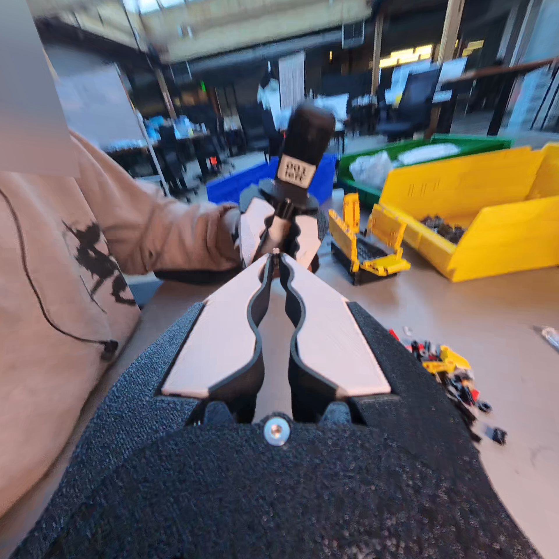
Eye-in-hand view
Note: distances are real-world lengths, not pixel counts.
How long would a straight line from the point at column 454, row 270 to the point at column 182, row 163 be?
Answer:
Approx. 4258 mm.
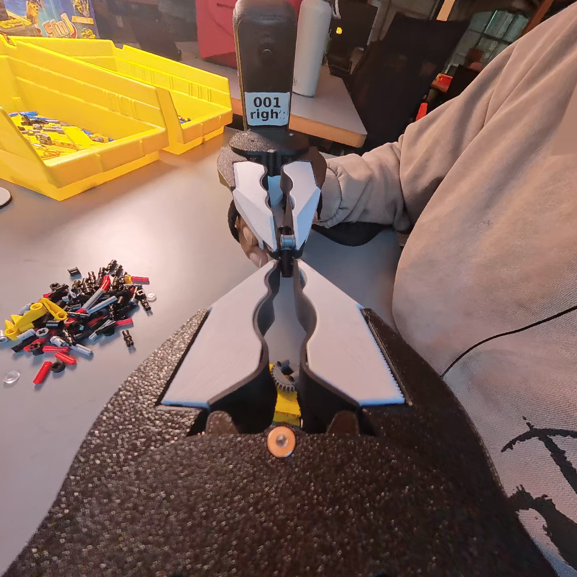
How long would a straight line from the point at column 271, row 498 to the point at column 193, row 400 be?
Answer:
Approx. 31 mm.
